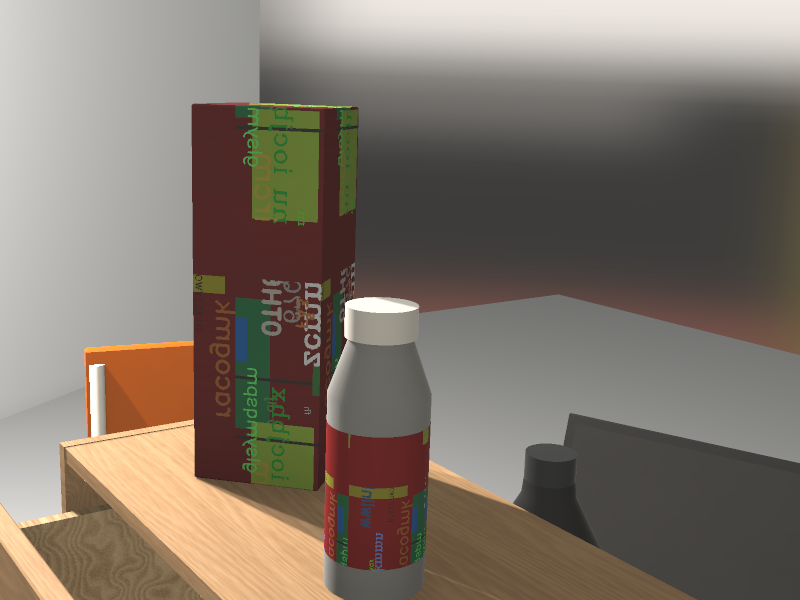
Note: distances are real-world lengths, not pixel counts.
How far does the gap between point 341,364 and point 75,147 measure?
4.153m

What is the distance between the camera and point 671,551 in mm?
914

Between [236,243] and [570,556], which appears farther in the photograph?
[236,243]

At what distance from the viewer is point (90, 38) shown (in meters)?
4.292

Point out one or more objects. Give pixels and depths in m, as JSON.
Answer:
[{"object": "box", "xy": [269, 284], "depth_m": 0.508}]

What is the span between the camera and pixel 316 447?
52.0cm

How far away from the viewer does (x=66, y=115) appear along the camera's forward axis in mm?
4207

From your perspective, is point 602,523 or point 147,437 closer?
point 147,437

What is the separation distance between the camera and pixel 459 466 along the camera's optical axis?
3.716 m

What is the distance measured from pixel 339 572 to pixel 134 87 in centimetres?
448.1

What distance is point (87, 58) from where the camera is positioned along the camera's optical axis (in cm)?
428.8

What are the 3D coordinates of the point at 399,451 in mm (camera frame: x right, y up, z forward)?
(0, -60, 402)

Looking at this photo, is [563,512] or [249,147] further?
[563,512]

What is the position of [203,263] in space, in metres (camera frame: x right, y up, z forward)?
(-0.099, 0.018, 0.513)

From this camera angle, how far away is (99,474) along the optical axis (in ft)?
1.765

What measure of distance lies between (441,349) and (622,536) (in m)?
4.422

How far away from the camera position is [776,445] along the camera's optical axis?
13.311ft

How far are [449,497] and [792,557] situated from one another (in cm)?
47.1
